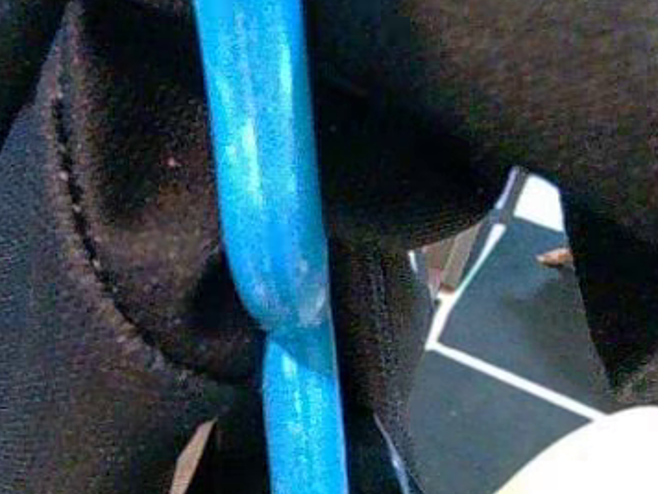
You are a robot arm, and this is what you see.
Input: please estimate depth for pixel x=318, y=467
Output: approx. 6.0 centimetres
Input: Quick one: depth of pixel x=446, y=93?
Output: approx. 6.0 centimetres
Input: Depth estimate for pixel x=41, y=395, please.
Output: approx. 6.6 centimetres
